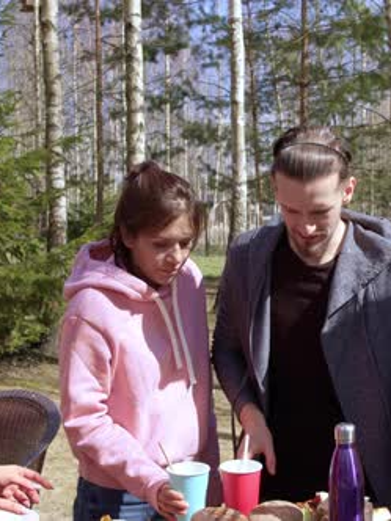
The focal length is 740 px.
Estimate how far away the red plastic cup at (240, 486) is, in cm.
188.1
